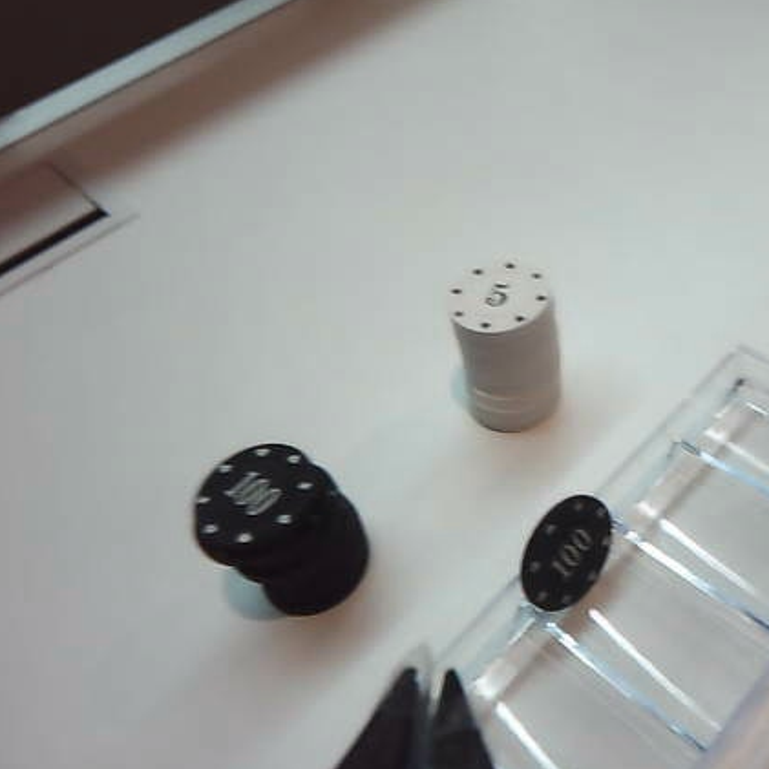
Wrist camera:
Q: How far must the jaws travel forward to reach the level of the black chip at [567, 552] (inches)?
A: 5.3 in.
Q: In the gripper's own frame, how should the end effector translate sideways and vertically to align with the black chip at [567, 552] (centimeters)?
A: Right 2.7 cm, down 9.6 cm.
